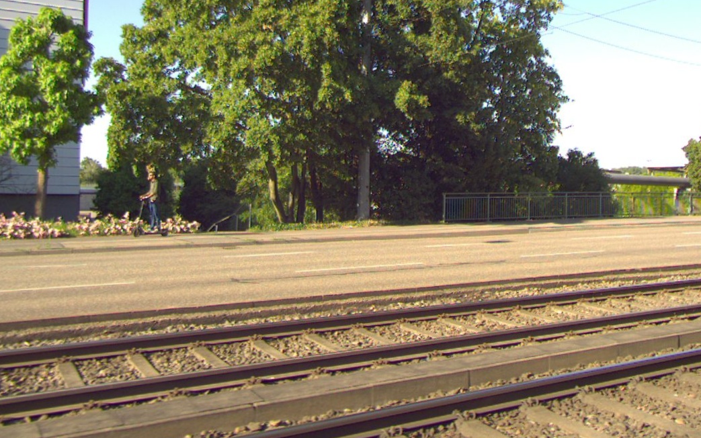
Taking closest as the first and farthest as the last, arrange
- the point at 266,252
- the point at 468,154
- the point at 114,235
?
the point at 266,252, the point at 114,235, the point at 468,154

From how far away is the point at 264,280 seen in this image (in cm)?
1068

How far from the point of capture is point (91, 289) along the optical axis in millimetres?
9712

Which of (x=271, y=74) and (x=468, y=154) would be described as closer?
(x=271, y=74)

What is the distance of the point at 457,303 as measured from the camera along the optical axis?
9103 mm

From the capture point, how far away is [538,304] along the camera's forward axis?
9.54 meters

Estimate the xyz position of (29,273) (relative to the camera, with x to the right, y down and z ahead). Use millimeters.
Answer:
(-5568, 892, 11428)

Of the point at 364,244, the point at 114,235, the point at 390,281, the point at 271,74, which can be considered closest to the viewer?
the point at 390,281

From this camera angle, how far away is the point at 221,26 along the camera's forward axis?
20534mm

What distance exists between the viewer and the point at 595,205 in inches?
1279

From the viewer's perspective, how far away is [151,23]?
25491 mm

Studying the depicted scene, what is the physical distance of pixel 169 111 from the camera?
22.8 m

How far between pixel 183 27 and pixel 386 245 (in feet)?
35.4

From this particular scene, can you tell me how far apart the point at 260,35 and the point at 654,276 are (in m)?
13.5

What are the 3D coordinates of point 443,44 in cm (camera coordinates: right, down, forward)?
(339, -611, 2381)

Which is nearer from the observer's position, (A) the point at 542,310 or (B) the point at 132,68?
(A) the point at 542,310

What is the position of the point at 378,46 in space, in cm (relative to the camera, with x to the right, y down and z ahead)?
(116, -700, 2761)

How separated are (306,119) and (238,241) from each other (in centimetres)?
643

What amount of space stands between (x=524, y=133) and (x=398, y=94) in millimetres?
16230

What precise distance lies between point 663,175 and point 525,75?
36682 millimetres

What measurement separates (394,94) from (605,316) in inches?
586

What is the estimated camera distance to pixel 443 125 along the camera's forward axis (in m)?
28.0
